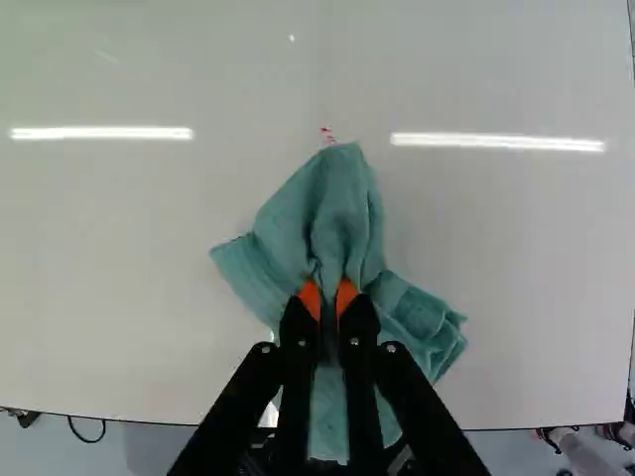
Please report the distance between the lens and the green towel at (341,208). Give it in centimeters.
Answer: Maybe 15.9 cm.
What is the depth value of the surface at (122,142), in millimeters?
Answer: Looks like 196 mm.
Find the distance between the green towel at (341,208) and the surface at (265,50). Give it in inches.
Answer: They're about 6.4 in apart.
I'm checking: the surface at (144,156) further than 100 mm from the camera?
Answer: Yes
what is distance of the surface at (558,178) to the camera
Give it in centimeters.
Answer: 20.2 cm or so.
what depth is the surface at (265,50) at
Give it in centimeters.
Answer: Looks like 20.1 cm.
